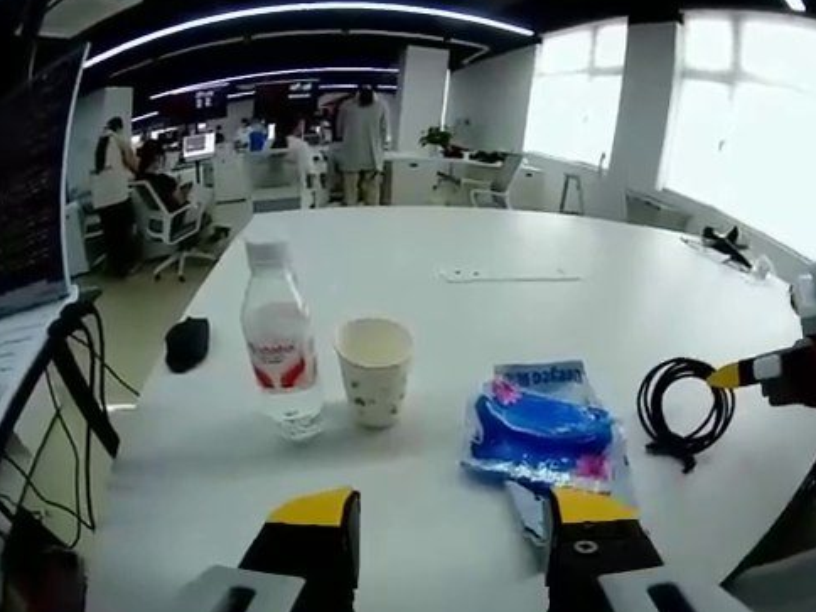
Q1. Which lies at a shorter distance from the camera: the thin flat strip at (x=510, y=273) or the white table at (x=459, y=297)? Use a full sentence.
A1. Measured from the camera, the closer of the thin flat strip at (x=510, y=273) and the white table at (x=459, y=297) is the white table.

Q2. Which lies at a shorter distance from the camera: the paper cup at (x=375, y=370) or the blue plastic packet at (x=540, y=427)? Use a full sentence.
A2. Measured from the camera, the closer of the paper cup at (x=375, y=370) and the blue plastic packet at (x=540, y=427) is the paper cup.

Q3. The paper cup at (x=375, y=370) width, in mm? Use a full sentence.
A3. The width of the paper cup at (x=375, y=370) is 52 millimeters.

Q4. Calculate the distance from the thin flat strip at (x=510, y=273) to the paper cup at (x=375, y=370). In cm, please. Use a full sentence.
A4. The distance of the thin flat strip at (x=510, y=273) from the paper cup at (x=375, y=370) is about 46.1 centimeters.

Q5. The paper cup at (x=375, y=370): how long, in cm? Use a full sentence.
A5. Lengthwise, the paper cup at (x=375, y=370) comes in at around 10.1 centimeters.

